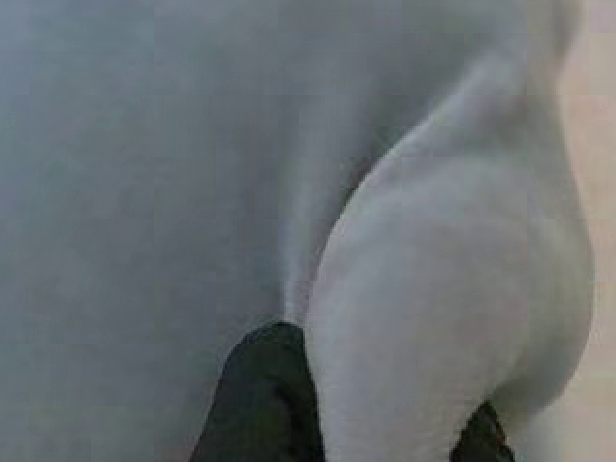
Q: From the camera, how far is the surface at (356, 327)? Reply in plain English.
A: 7.3 cm from the camera.
Q: How far is the surface at (55, 66) beyond the cushion at (445, 332) as seen from the camera? Reply in plain English.
A: The surface at (55, 66) sits 3.3 cm further back.
Q: Answer this for the image: the surface at (306, 152) closer to the camera than the surface at (399, 222)? (Y/N)
A: N
Q: How far away does the surface at (484, 115) sit from the point where this was shot? Reply in plain English.
A: I'd estimate 11.4 cm.
